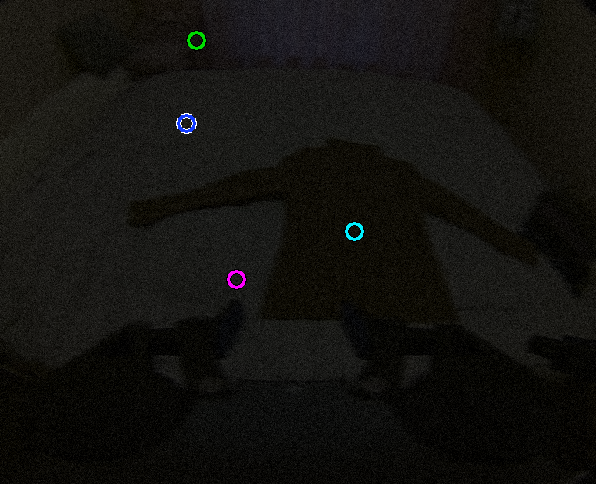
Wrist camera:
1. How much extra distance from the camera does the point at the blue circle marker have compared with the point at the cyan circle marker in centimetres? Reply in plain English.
The range offset of the point at the blue circle marker beyond the point at the cyan circle marker is 27.5 centimetres.
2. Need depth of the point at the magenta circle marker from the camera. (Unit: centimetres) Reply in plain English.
The range from the camera to the point at the magenta circle marker is 53.4 centimetres.
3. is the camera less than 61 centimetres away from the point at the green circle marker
no
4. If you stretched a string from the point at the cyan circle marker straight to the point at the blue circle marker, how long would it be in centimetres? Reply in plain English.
Going straight from the point at the cyan circle marker to the point at the blue circle marker covers 72.1 centimetres.
